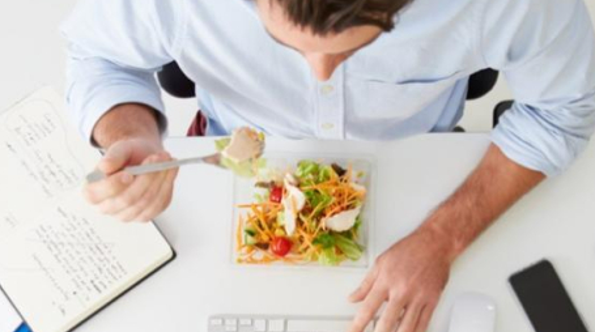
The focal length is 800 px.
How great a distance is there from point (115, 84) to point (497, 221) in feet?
1.90

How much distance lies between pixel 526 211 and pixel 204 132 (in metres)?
0.57

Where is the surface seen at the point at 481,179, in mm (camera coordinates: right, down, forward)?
(262, 20, 1147)

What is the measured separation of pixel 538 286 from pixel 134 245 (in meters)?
0.57

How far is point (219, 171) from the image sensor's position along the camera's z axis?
46.5 inches

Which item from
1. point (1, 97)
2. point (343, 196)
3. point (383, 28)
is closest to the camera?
point (383, 28)

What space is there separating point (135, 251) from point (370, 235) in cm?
34

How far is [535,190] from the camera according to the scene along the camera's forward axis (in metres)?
1.18

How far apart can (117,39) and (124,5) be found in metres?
0.07

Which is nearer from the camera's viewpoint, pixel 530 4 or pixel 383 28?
pixel 383 28

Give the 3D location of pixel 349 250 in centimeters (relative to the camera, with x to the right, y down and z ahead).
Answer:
(7, 12, 113)

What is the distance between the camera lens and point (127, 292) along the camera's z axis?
44.4 inches

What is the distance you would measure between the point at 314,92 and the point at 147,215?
0.30m

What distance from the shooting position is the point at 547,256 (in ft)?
3.77

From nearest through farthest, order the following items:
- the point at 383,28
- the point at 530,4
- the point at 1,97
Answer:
the point at 383,28, the point at 530,4, the point at 1,97

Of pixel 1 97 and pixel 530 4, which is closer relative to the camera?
pixel 530 4

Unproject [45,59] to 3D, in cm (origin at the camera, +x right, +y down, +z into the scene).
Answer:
(-66, -28, 211)

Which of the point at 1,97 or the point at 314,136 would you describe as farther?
the point at 1,97

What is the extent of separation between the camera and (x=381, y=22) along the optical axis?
0.78 m

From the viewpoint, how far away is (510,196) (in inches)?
44.9

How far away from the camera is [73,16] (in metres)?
1.11

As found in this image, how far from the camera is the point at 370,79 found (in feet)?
3.61

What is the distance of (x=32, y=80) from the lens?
2.10 m
